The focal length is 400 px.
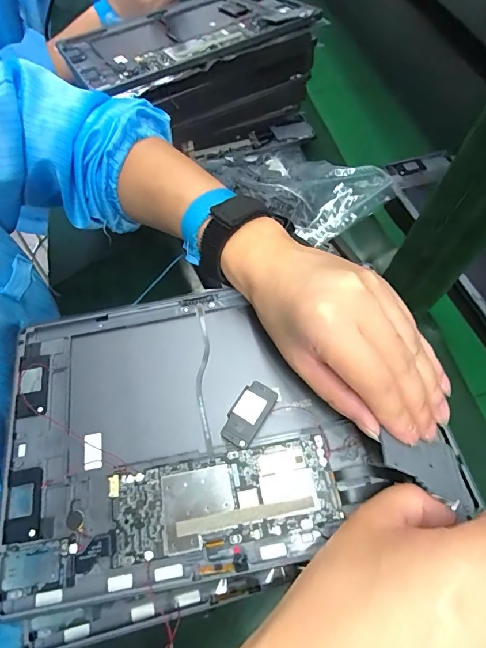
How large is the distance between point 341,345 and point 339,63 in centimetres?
64.8

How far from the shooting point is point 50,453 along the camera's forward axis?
23.9 cm

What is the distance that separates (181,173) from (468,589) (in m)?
0.279

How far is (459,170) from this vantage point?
28.2 centimetres

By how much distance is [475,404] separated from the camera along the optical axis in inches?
15.18

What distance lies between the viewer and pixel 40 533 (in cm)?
21.9

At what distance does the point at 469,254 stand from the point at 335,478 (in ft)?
0.681

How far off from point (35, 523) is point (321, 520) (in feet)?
0.510

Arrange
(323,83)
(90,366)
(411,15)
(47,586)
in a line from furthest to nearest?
(411,15), (323,83), (90,366), (47,586)

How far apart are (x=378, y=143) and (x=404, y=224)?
0.637 ft

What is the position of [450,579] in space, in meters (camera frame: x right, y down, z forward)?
(0.072, 0.089, 0.149)

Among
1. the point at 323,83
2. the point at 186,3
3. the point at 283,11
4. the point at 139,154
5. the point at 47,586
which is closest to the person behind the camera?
the point at 47,586

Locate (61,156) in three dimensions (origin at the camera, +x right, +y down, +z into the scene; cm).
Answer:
(-13.4, -12.4, 28.1)

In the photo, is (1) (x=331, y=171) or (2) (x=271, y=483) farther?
(1) (x=331, y=171)

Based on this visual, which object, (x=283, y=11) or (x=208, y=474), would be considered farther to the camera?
(x=283, y=11)

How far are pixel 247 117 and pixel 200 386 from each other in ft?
1.189

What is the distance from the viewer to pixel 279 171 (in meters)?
0.485

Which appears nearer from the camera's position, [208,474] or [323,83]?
[208,474]

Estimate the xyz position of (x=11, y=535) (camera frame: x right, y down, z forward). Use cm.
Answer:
(-12.6, 11.5, 21.8)

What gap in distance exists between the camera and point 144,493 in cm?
22.7

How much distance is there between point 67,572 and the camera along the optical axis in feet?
0.691

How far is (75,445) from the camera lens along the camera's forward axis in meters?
0.241

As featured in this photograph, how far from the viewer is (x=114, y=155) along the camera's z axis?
294mm
